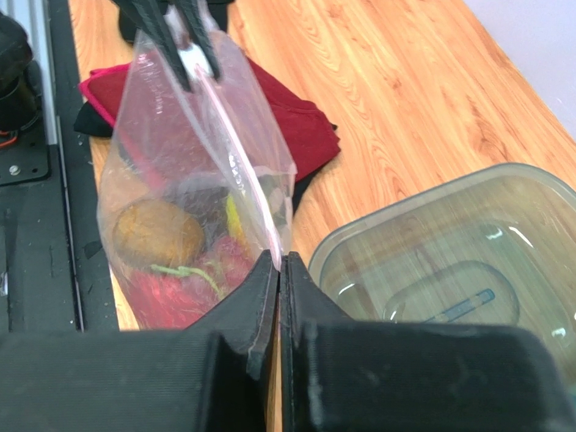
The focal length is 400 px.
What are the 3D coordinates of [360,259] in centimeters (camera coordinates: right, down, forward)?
(8.7, 5.3, 47.8)

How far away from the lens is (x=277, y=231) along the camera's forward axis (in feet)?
0.456

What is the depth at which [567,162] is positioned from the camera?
1.988 ft

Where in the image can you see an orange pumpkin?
[159, 234]

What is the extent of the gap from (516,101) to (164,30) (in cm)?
65.7

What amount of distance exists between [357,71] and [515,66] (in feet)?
0.976

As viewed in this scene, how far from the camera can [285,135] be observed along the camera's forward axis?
0.501m

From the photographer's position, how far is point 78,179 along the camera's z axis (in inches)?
18.93

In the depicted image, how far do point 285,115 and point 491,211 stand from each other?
303 mm

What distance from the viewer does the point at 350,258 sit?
18.84 inches

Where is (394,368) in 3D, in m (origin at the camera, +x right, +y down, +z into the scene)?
(0.009, 0.012, 0.032)

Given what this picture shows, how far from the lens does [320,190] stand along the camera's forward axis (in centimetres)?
51.8

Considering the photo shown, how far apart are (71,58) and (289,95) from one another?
1.078 feet

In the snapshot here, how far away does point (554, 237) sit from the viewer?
0.506 meters

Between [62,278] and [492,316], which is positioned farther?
[492,316]

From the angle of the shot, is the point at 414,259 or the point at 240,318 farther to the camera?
the point at 414,259

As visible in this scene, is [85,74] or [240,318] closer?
[240,318]

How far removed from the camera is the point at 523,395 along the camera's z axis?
0.102ft
